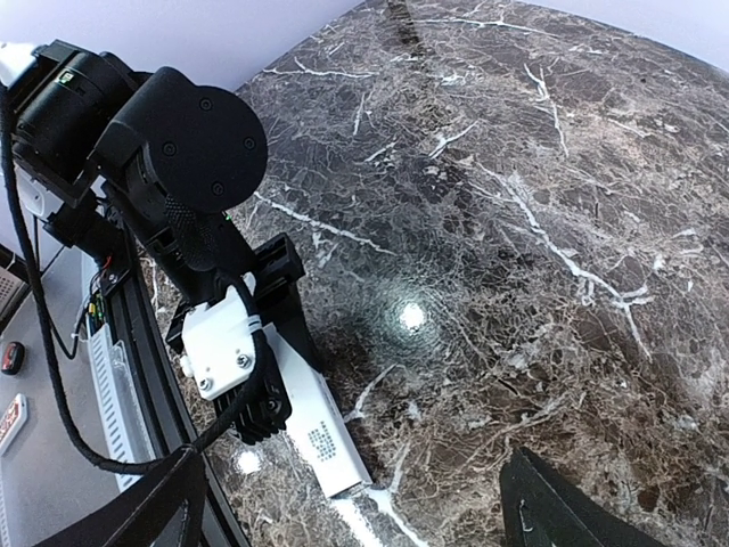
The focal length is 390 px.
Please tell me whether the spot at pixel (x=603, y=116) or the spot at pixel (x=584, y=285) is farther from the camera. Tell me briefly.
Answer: the spot at pixel (x=603, y=116)
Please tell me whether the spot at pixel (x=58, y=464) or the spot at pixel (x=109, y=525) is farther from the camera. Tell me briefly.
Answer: the spot at pixel (x=58, y=464)
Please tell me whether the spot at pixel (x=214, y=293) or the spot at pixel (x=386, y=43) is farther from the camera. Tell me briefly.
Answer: the spot at pixel (x=386, y=43)
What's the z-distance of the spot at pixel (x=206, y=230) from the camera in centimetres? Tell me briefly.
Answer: Depth: 20.9 cm.
